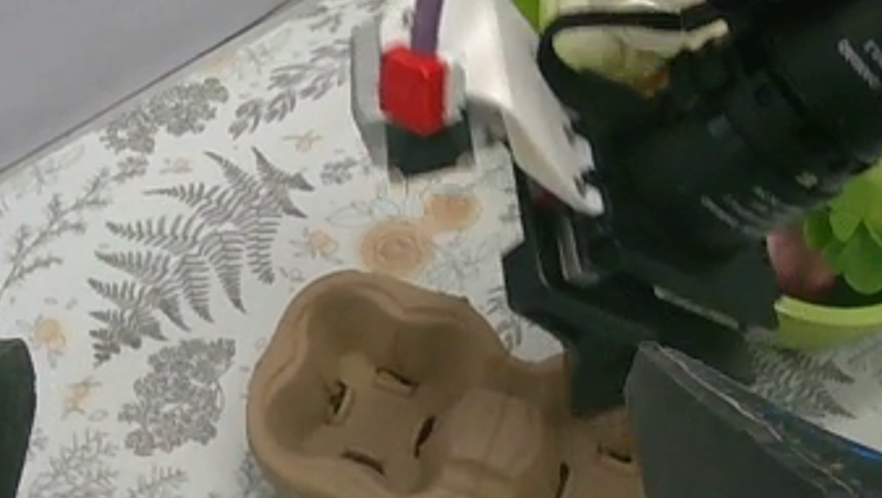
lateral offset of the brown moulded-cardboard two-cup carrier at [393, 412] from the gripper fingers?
Right 2.5cm.
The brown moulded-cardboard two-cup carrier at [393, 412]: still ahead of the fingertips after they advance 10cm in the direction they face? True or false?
True.
